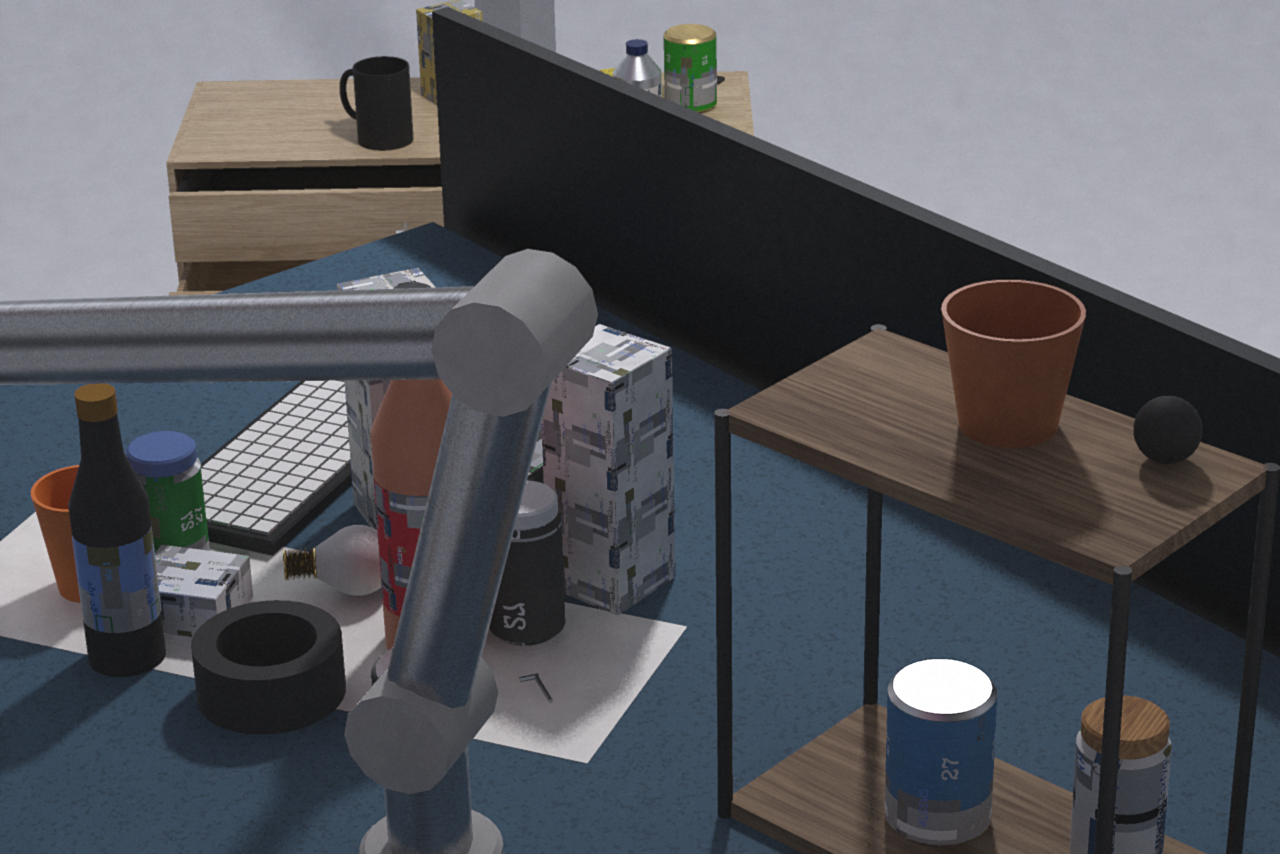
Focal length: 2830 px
Tell me the distance from the camera to the bulb at x=341, y=561. (in feet) Roughly is fine.
7 feet.
How far does the box at x=613, y=468 lie from the point of view of this shot? (in feet) Roughly is fine.
7 feet.
What depth does the camera see the jar at x=532, y=573 at? (in feet) Roughly is fine.
7 feet.
What's the z-distance of point x=522, y=356 from the camera? (in feet) Roughly is fine.
5 feet.
how much deeper in the frame is point x=722, y=360 than point x=34, y=347
(in feet) Roughly is fine.
3 feet.
How long would a straight line from the bulb at x=341, y=561 to point x=722, y=360 be? (in feet) Roughly is fine.
2 feet.
Is point x=791, y=285 more distant from the camera than 10 feet? Answer yes or no.
No.
